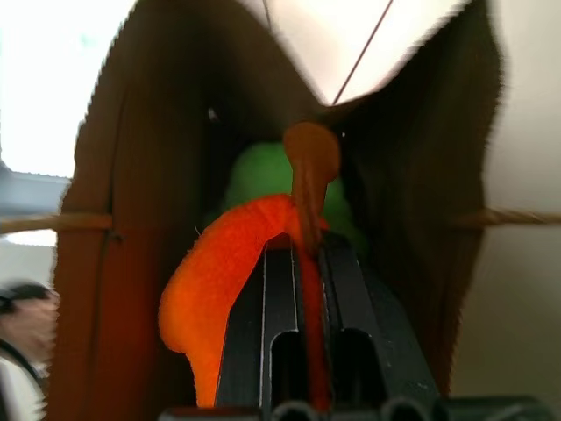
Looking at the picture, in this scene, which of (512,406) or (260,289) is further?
(260,289)

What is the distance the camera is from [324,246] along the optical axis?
3.40 inches

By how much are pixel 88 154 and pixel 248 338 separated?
2.43 inches

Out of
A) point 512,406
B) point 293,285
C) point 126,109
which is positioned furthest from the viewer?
point 126,109

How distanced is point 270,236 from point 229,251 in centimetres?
1.3

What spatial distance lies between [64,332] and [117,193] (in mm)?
38

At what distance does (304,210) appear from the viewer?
0.106m

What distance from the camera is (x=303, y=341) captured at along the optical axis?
6.2 centimetres

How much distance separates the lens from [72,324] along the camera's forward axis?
8.6 cm

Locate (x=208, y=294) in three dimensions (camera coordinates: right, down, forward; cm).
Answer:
(-1.9, 2.3, 9.7)

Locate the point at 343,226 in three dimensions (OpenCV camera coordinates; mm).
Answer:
(26, 6, 138)

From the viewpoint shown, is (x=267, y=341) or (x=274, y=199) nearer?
(x=267, y=341)

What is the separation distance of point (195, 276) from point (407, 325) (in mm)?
59

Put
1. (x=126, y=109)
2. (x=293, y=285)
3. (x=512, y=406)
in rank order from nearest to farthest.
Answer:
(x=512, y=406) → (x=293, y=285) → (x=126, y=109)

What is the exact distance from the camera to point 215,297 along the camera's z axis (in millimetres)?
97

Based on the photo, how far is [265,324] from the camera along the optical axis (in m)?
0.063

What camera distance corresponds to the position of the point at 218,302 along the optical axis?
9.6 cm

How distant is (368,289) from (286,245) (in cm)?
2.9

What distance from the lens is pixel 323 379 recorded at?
2.61 inches

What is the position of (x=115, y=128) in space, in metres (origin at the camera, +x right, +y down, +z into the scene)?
(-0.044, -0.022, 0.095)

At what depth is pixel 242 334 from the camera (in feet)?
0.206

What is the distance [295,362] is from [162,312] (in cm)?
5.4

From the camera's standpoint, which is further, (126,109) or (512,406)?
(126,109)
